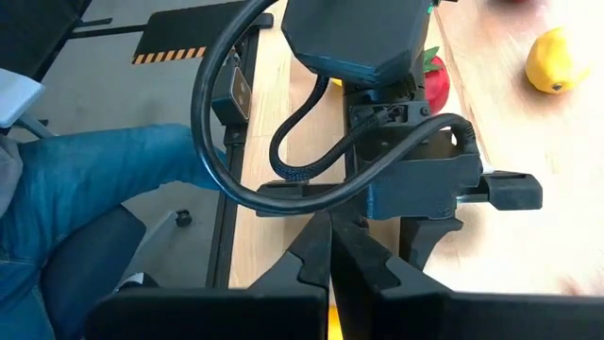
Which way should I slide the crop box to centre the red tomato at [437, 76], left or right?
right
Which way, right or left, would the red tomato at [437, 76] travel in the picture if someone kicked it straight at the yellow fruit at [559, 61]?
right
